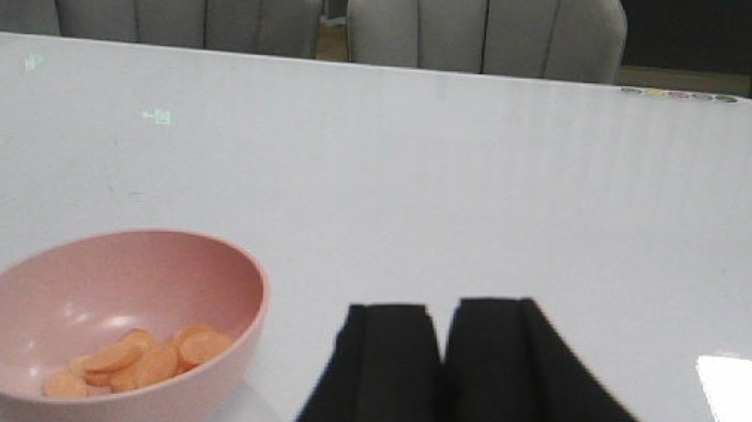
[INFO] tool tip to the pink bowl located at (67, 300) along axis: 22.5 cm.
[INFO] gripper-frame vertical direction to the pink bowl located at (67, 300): Down.
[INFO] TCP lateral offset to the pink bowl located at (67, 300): Left 18.6 cm.
